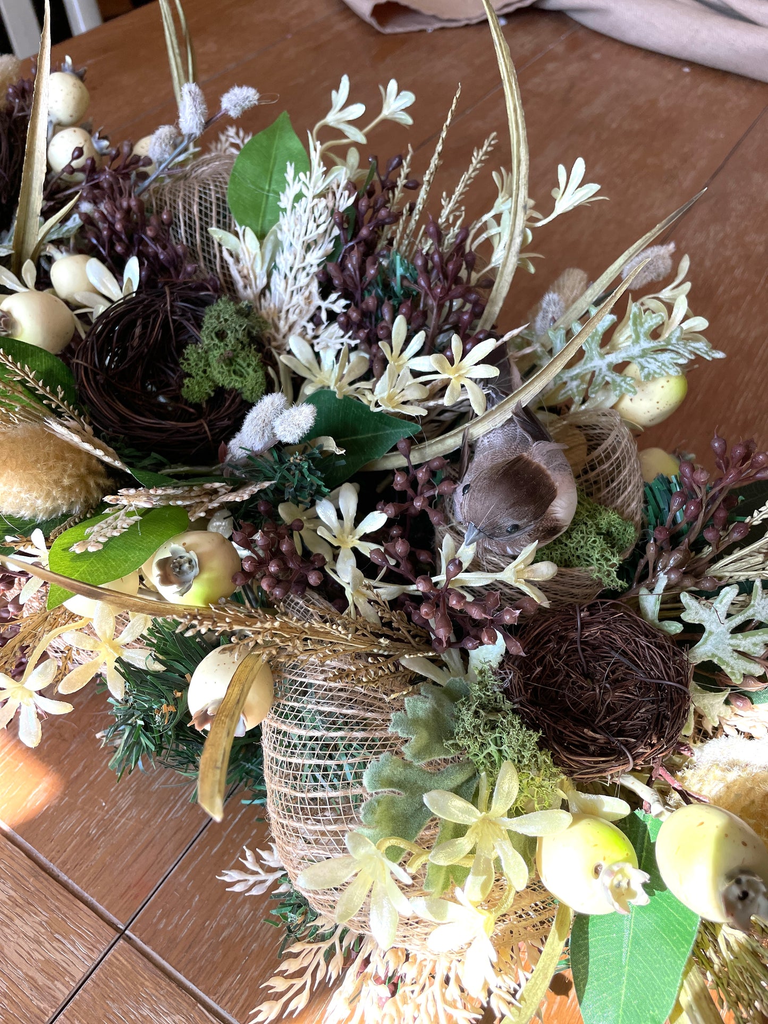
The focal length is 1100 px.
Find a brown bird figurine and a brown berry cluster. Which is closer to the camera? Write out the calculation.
Brown bird figurine: at (516, 487), depth ≈ 45.9 cm
Brown berry cluster: at (368, 260), depth ≈ 54.6 cm
Comparison: 45.9 < 54.6
Closer: brown bird figurine
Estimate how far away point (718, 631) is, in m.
0.482
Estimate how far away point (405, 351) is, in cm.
50.2
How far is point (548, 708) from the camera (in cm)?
48.0
